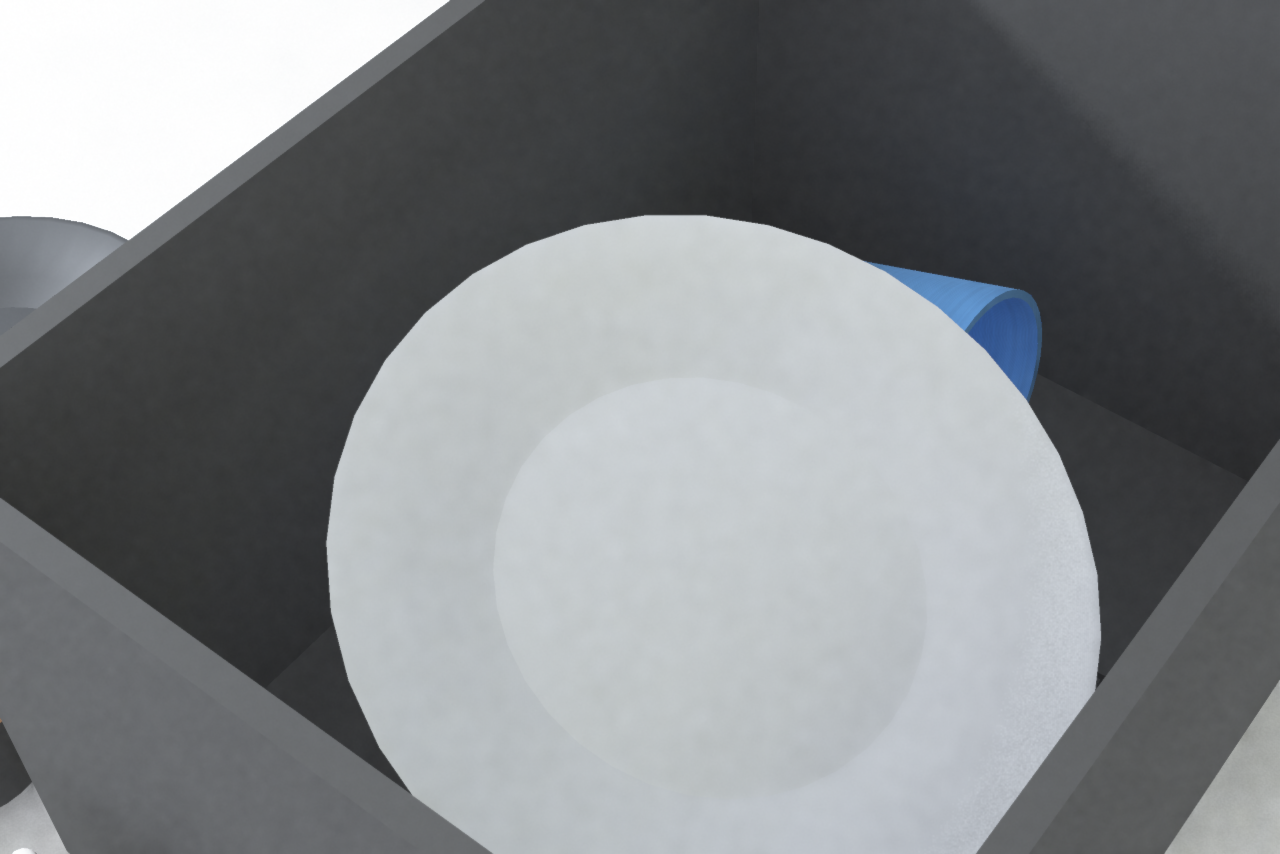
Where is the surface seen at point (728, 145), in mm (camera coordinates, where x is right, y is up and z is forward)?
(37, 117, 805)

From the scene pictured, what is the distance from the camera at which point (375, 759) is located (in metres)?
0.69

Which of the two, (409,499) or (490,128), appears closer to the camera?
(409,499)

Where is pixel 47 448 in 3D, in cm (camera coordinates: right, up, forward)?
(-16.8, -0.6, 54.9)

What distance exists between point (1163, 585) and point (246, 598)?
0.34 metres

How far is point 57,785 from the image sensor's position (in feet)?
2.01

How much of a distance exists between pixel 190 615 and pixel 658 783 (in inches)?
6.80

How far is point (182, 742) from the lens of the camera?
48.9 cm

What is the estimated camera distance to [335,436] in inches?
26.25

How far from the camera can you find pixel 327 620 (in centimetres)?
72.1

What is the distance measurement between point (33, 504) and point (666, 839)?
208 millimetres

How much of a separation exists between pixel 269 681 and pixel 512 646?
151 mm

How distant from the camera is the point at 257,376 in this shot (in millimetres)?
614

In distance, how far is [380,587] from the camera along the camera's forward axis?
0.58 m

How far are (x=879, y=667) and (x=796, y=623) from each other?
30 mm

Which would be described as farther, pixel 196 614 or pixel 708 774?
pixel 196 614

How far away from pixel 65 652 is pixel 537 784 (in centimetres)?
14.4

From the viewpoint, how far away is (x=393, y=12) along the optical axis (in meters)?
0.97

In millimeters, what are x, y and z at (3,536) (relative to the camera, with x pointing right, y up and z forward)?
(-158, -27, 481)

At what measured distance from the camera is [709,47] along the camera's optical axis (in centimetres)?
75.2
